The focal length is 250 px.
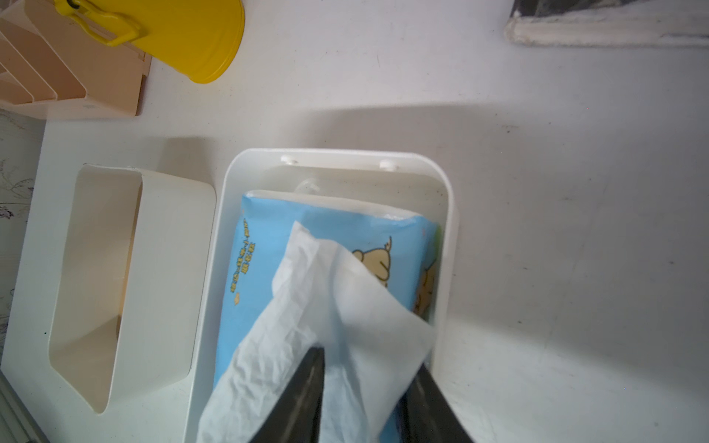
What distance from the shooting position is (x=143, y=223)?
18.3 centimetres

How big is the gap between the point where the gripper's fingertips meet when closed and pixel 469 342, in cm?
7.5

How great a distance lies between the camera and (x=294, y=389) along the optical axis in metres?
0.072

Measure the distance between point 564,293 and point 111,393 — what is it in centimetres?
29.5

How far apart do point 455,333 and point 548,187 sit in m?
0.087

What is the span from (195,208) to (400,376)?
21.5cm

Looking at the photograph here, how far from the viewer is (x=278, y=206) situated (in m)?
0.122

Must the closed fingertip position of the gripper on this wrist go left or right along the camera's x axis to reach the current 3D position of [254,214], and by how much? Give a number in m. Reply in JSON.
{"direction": "left", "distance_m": 0.054}

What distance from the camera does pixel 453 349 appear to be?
0.456ft

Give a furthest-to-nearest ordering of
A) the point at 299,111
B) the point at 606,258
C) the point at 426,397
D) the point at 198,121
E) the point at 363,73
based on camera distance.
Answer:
the point at 198,121 > the point at 299,111 > the point at 363,73 > the point at 606,258 > the point at 426,397

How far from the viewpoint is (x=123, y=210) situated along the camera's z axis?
26.5cm

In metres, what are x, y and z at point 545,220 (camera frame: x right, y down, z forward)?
(0.096, 0.000, 0.127)

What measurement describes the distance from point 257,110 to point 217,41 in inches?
2.76

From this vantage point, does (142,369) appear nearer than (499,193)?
No

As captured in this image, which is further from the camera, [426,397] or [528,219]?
[528,219]

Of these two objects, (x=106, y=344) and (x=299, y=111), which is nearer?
(x=299, y=111)

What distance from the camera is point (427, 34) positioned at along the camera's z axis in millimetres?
160

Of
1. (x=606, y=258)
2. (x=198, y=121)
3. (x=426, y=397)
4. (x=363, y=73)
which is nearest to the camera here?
(x=426, y=397)

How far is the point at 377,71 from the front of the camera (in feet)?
0.567

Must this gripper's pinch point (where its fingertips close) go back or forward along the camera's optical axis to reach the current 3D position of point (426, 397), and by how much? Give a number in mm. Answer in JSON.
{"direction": "back", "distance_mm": 27}

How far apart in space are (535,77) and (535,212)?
6.8cm

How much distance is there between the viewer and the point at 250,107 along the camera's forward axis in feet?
0.733

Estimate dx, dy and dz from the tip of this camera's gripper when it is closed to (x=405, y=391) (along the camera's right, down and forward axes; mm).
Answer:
(14, -1, -18)

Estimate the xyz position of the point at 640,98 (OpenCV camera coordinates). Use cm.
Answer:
(13.3, -5.3, 11.6)

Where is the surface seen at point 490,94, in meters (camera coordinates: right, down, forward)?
(0.076, -0.067, 0.142)

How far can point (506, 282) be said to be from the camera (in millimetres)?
132
